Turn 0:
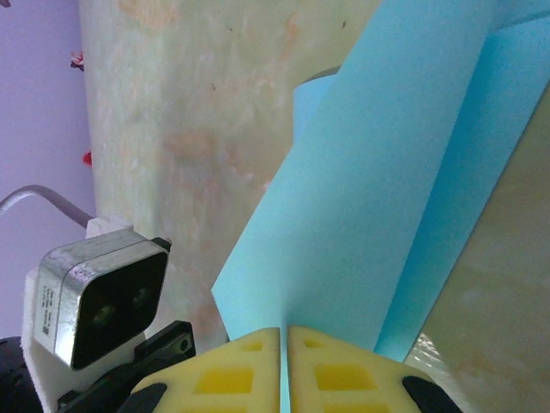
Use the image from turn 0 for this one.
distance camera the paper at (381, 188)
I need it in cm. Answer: 8.5 centimeters.
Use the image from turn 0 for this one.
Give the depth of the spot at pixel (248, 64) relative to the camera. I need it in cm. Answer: 15.0 centimeters.
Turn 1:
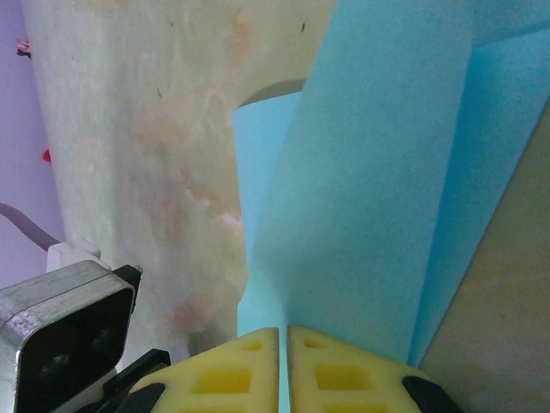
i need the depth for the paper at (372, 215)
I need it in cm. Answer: 7.0 centimeters.
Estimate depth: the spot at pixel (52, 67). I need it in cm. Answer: 37.3 centimeters.
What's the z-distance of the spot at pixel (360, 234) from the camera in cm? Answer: 7.3 centimeters.
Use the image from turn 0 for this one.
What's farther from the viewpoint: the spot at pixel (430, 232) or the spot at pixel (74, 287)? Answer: The spot at pixel (74, 287).
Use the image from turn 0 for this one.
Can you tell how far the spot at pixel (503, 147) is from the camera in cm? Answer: 7.1 centimeters.
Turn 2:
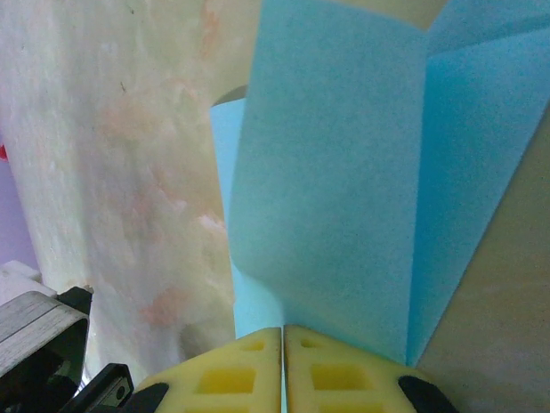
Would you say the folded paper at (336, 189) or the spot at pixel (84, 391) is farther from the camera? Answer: The spot at pixel (84, 391).
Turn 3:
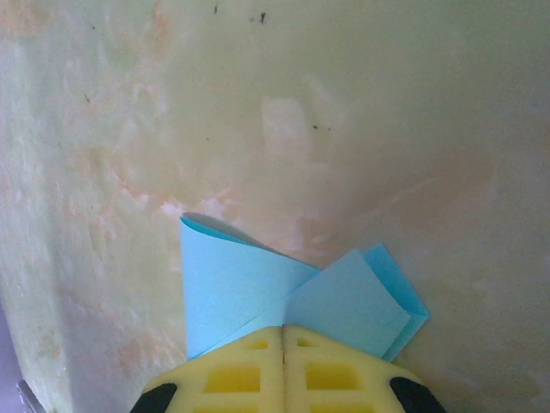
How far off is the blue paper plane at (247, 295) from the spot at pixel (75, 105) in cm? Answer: 12.8 centimeters.
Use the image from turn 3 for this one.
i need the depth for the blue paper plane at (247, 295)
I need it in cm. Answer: 10.0 centimeters.
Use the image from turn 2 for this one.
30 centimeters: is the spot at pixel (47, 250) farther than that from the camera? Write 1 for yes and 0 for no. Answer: 1
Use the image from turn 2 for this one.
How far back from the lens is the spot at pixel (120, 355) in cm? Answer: 25.9 centimeters.
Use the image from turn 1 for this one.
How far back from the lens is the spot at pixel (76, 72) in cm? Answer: 27.7 centimeters.
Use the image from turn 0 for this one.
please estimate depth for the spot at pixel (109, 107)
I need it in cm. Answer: 41.3 centimeters.
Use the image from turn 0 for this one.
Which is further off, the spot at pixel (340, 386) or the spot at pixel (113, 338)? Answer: The spot at pixel (113, 338).
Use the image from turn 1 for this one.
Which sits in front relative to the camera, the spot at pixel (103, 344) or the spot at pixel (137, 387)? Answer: The spot at pixel (137, 387).
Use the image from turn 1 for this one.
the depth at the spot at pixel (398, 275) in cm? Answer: 6.8 centimeters.
